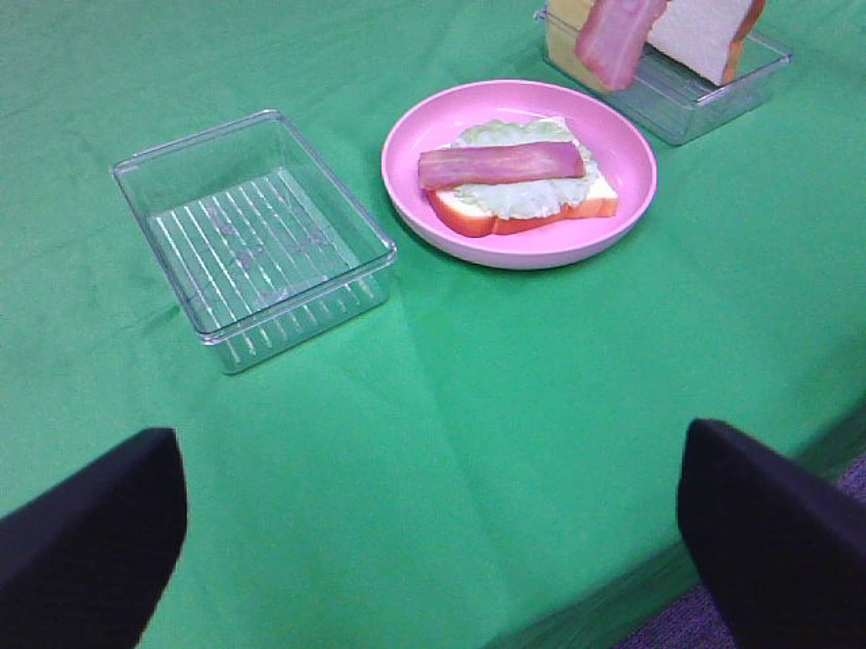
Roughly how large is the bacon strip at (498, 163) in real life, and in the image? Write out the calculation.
Actual size: about 12.6 cm
Edge pixels: (418, 170), (581, 157)
Apparent size = sqrt((581 - 418)^2 + (170 - 157)^2) = 164 px
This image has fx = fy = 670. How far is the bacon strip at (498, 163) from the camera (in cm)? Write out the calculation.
Depth = focal length * actual size / apparent size = 670 * 12.6 / 164 = 51.5 cm
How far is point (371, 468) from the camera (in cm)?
38.4
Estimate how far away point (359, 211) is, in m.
0.453
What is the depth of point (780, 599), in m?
0.092
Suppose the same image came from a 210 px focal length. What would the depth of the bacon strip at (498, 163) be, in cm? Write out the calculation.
Depth = focal length * actual size / apparent size = 210 * 12.6 / 164 = 16.1 cm
